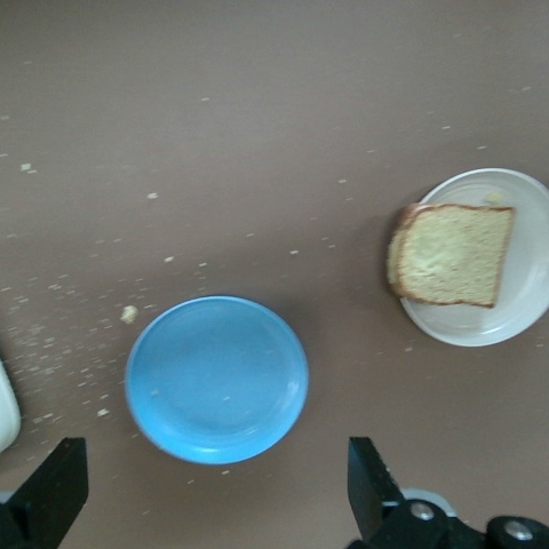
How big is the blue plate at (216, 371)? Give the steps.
Real span ≈ 19.9 cm
Opposite edges: (126, 380), (307, 380)
Span in the image = 307 - 126 = 181 px
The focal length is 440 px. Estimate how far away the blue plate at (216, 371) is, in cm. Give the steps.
Distance from the camera = focal length * real span / span in the image = 440 * 19.9 / 181 = 48.4 cm
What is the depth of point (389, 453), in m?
0.548
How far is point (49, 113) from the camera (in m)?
0.444
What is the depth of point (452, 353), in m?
0.529
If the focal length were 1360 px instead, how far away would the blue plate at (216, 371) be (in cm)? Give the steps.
Distance from the camera = focal length * real span / span in the image = 1360 * 19.9 / 181 = 149.5 cm
